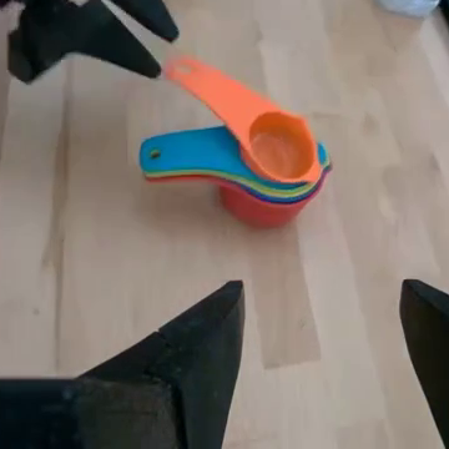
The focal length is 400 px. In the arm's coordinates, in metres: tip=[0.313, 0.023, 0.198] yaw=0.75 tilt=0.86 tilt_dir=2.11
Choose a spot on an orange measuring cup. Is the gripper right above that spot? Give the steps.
Orange measuring cup: pixel (271, 131)
Going straight down, the gripper lands at: (226, 381)
Error right in the image ~ 0.014 m
Error up in the image ~ 0.175 m
Image right, in the arm's axes = (cos(yaw), sin(yaw)) = (cos(0.75), sin(0.75)) = (0.732, 0.682)
Image up, in the arm's axes = (-sin(yaw), cos(yaw)) = (-0.682, 0.732)
Move = error right * image right + error up * image up = 0.014 * (0.732, 0.682) + 0.175 * (-0.682, 0.732) = (-0.109, 0.138) m
New position = tip + move = (0.313, 0.023) + (-0.109, 0.138) = (0.204, 0.161) m
Length of the move = sqrt((-0.109)**2 + 0.138**2) = 0.176 m
Lined up (within 0.02 m)? 0.176 >= 0.02, so no
